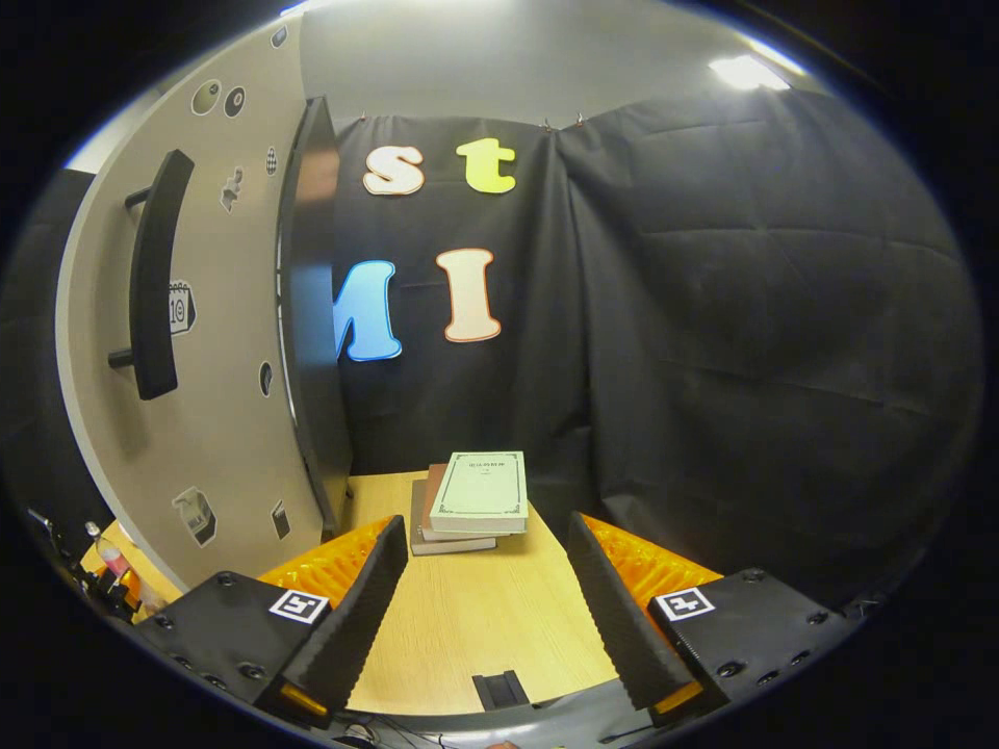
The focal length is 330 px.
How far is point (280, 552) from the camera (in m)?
0.240
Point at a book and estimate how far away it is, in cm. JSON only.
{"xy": [481, 506], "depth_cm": 47.9}
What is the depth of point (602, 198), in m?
0.702
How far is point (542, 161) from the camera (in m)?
0.775
